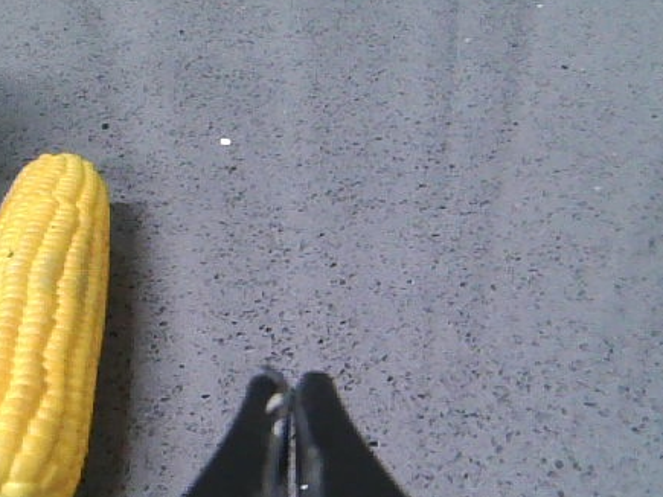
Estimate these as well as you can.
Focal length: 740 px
<question>What's the z-distance of the spot at (37, 63) from the camera? Tell me briefly.</question>
<answer>Maybe 0.440m.</answer>
<question>What's the z-distance of the spot at (63, 224) from the camera? Tell me briefly.</question>
<answer>Maybe 0.265m.</answer>
<question>What's the z-distance of the spot at (206, 127) from the camera? Tell me briefly.</question>
<answer>Maybe 0.387m.</answer>
<question>What's the z-distance of the spot at (72, 137) from the camera? Tell me briefly.</question>
<answer>Maybe 0.381m.</answer>
<question>What's the z-distance of the spot at (113, 352) from the camera? Tell me briefly.</question>
<answer>Maybe 0.277m.</answer>
<question>What's the z-distance of the spot at (442, 92) from the camera? Tell me briefly.</question>
<answer>Maybe 0.407m.</answer>
